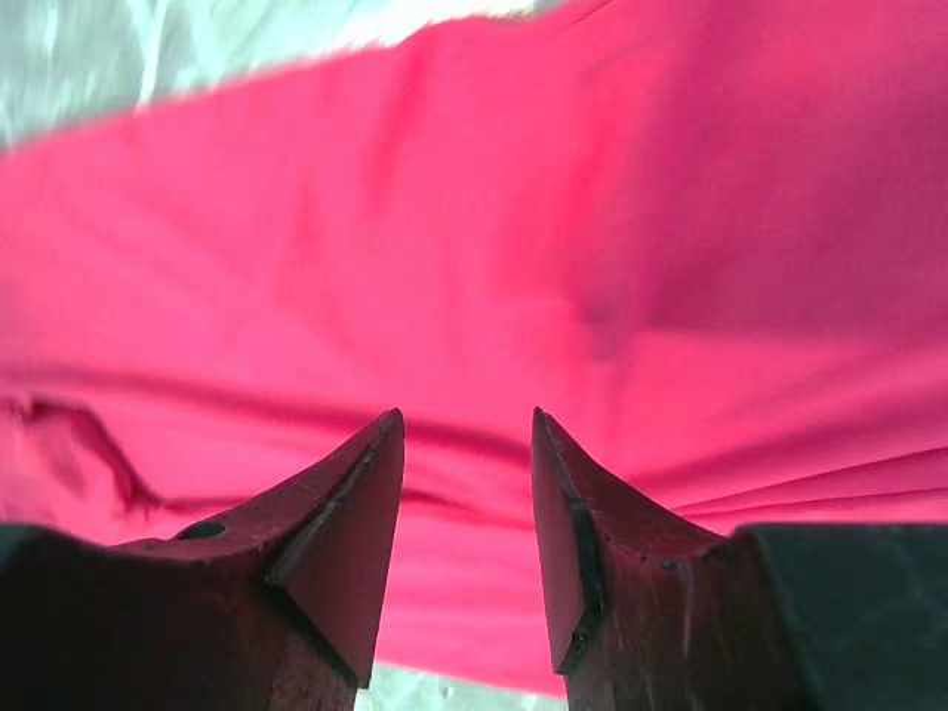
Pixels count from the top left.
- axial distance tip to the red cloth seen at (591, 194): 4.8 cm.
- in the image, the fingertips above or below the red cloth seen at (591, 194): Below.
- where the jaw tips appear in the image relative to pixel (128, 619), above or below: Above.
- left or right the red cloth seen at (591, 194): Right.
